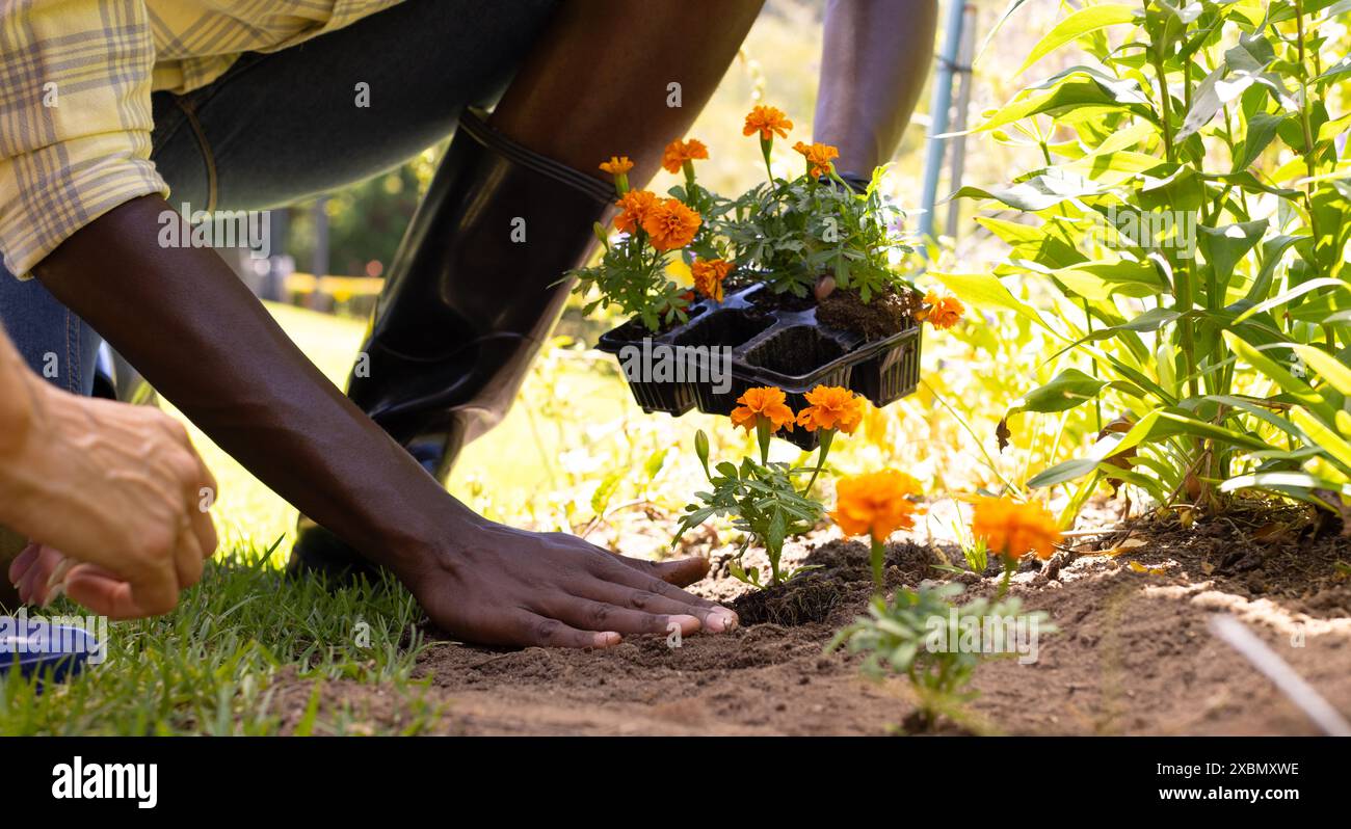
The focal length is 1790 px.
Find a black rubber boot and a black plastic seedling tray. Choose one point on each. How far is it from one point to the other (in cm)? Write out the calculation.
Black rubber boot: at (464, 305), depth ≈ 124.2 cm
Black plastic seedling tray: at (769, 358), depth ≈ 109.9 cm
Difference in the image plane ≈ 20.9 cm
Depth difference = 124.2 − 109.9 = 14.3 cm
Total distance = √(difference in the image plane² + depth difference²) = √(20.9² + 14.3²) = 25.3 cm
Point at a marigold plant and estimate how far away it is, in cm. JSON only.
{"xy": [770, 481], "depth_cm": 108.1}
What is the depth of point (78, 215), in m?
0.96
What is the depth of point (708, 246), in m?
1.12
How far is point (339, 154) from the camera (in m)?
1.34
